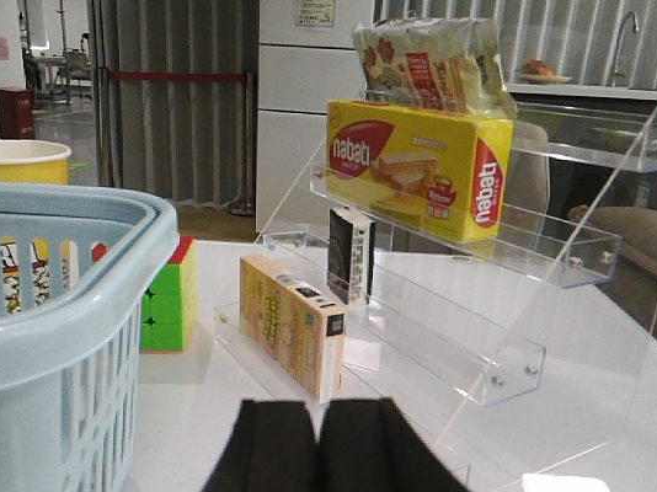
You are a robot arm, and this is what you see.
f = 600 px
Prompt: Hey, how wide's the yellow nabati box near (426, 169) (centimeters)?
Response: 9.1 cm, roughly.

Prompt: How far from the camera would you say the basket near (35, 282) is (centimeters)?
Response: Approximately 39.5 cm.

